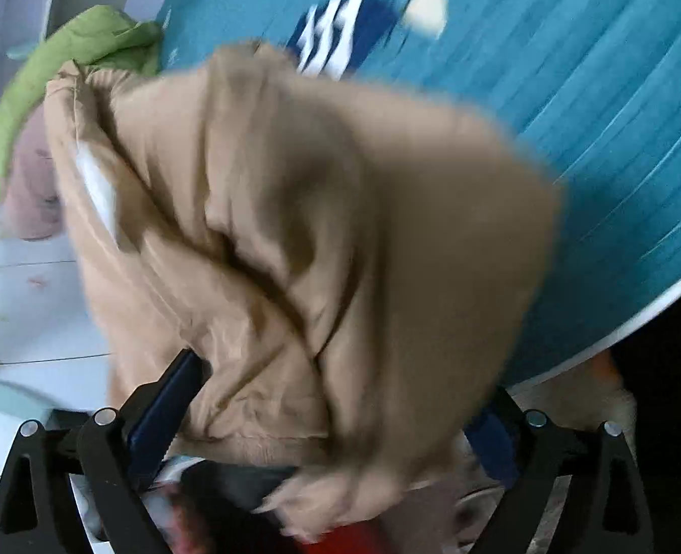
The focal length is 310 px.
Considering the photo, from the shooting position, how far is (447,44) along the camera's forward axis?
87 millimetres

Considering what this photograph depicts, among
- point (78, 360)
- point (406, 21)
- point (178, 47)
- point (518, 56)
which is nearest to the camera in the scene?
point (518, 56)

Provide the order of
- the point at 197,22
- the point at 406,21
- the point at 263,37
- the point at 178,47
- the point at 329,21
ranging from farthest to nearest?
the point at 178,47, the point at 197,22, the point at 263,37, the point at 329,21, the point at 406,21

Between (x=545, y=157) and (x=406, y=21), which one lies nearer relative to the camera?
(x=545, y=157)

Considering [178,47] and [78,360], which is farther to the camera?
[78,360]

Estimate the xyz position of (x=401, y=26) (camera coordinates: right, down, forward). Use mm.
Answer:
(28, -105, 99)

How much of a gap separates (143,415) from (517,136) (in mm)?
140

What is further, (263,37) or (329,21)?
(263,37)

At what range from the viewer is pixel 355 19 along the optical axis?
11.4 cm

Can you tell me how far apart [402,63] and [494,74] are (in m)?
0.040

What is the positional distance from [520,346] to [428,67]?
0.105 m

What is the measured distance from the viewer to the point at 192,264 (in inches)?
3.29

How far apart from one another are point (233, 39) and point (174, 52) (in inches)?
13.03

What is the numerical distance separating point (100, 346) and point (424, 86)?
1.171 m

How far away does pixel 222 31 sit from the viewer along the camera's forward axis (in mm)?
231

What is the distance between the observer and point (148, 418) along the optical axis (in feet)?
0.229

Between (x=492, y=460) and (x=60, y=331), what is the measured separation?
4.028 feet

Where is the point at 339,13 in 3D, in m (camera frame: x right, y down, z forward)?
(0.003, -0.137, 0.120)

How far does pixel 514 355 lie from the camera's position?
0.091 meters

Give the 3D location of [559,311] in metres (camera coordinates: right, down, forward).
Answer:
(0.067, 0.011, 0.078)

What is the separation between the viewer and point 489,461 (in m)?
0.075

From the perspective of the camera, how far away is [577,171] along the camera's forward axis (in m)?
0.067

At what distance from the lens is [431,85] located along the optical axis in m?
0.098
